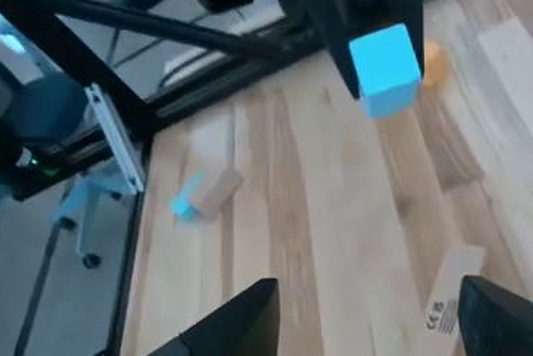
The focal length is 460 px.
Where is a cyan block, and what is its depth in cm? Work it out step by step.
Location: (383, 56)
Endpoints: (375, 31), (399, 110)
Size in pixels = √((399 − 375)² + (110 − 31)²) = 83 px
True size ≈ 4.2 cm
Depth = focal length × true size ÷ size in pixels = 460 × 4.2 ÷ 83 = 23.3 cm
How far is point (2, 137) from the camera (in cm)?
71.8
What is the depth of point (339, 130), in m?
0.52
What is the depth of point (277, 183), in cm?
51.8
